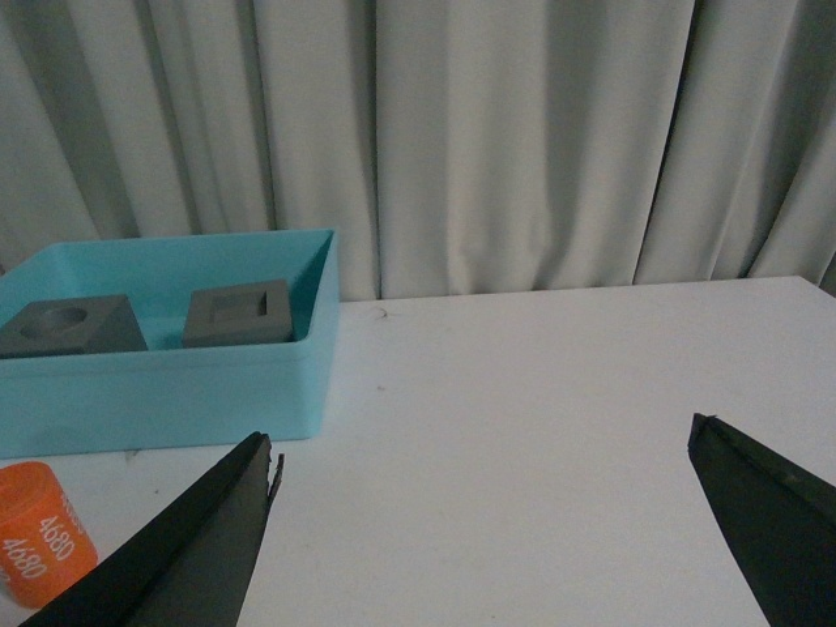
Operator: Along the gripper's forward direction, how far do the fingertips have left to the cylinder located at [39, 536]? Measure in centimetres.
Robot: 11.8 cm.
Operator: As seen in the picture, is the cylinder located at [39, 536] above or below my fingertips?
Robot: Below.
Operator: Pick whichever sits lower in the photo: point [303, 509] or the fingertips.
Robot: Point [303, 509].
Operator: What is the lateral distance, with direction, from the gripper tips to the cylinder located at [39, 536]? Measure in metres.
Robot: 0.227 m to the left.
